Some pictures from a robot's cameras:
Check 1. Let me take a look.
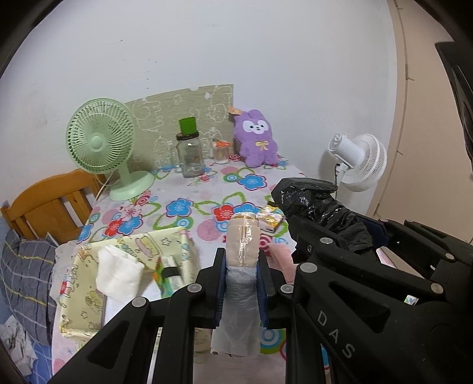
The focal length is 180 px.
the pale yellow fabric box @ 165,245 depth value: 10 in
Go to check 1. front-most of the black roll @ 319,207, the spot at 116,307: the black roll @ 319,207
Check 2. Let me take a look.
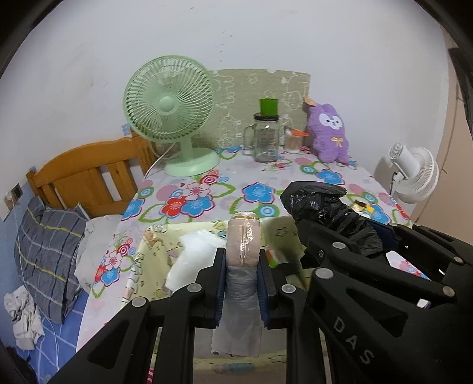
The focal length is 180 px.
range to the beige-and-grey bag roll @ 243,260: 4 in
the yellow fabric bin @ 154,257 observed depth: 8 in
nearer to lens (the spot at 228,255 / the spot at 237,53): the spot at 228,255
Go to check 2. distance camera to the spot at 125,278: 10 in
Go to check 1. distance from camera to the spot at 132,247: 9 in
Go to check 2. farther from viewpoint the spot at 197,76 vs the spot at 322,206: the spot at 197,76
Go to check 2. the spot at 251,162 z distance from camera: 21 in
